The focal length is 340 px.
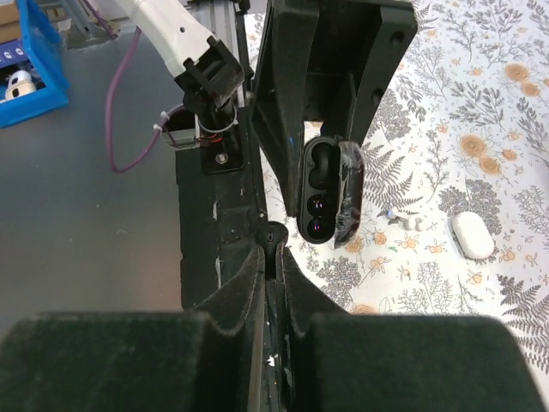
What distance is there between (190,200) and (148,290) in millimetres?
146

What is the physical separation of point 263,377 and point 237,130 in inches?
14.76

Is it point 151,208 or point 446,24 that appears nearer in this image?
point 151,208

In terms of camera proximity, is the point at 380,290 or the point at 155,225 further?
the point at 155,225

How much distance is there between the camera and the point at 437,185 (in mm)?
506

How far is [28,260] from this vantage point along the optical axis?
50.4 cm

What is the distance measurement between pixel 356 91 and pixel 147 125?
19.03 inches

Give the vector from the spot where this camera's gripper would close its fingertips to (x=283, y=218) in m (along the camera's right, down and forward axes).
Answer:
(0.014, -0.006, 0.352)

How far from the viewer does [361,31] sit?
0.603ft

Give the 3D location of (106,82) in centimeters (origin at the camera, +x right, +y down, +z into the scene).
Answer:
(-32.0, -24.2, 63.6)

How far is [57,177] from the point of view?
0.559 metres

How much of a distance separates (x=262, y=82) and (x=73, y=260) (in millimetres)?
438

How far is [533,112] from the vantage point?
1.786 ft

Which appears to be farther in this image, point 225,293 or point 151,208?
point 151,208

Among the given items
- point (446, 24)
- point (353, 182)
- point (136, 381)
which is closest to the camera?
point (136, 381)

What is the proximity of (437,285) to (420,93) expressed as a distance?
1.073 ft

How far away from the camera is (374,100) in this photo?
7.87 inches

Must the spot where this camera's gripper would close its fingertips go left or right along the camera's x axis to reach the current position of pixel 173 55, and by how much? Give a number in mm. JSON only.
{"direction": "left", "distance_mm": 126}

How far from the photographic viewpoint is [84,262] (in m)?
0.497

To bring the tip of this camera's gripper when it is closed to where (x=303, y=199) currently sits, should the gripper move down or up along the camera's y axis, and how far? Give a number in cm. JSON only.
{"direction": "up", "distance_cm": 2.5}

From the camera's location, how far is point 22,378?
1.19 inches

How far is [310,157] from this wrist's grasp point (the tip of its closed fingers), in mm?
79

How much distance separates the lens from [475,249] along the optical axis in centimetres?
44.3

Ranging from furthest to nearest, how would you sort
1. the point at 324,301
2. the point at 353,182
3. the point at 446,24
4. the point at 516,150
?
the point at 446,24 → the point at 516,150 → the point at 353,182 → the point at 324,301

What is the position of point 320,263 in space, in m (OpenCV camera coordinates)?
(0.064, 0.076, 0.471)

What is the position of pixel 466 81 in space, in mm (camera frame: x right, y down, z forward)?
(333, -223, 580)

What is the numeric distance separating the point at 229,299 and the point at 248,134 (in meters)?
0.507
